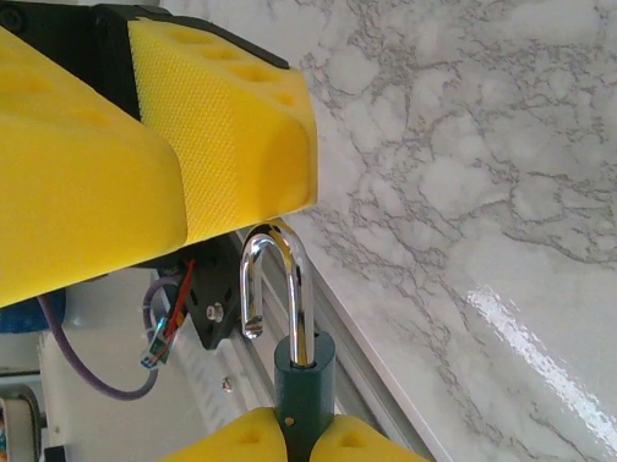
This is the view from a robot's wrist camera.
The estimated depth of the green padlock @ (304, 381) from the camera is 8 cm.
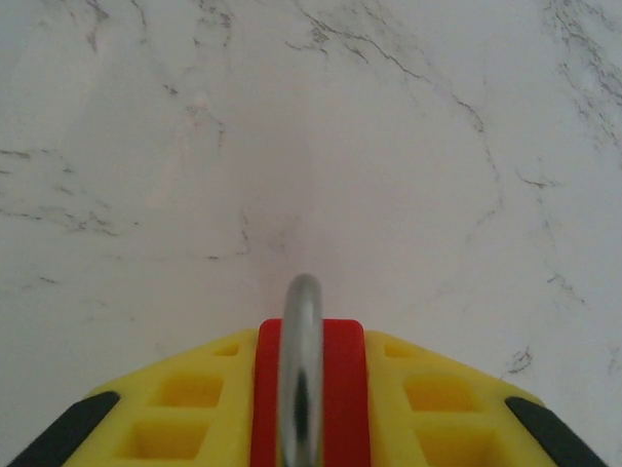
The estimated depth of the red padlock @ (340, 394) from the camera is 7 cm.
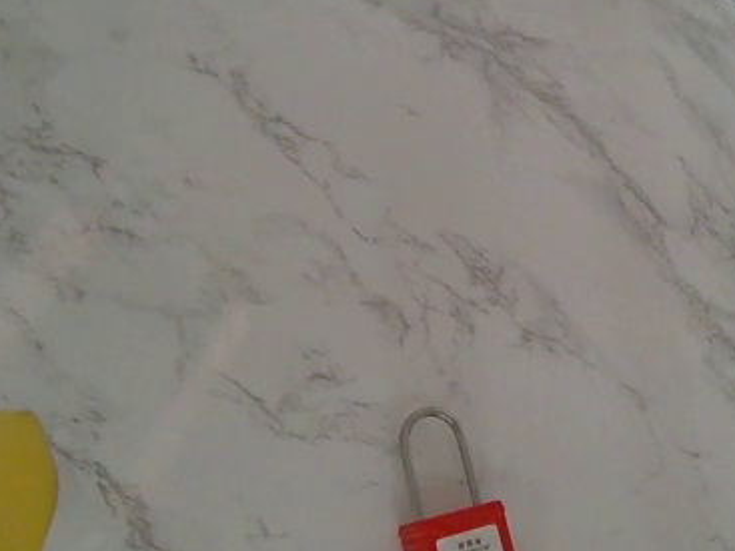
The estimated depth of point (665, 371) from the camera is 39 cm.
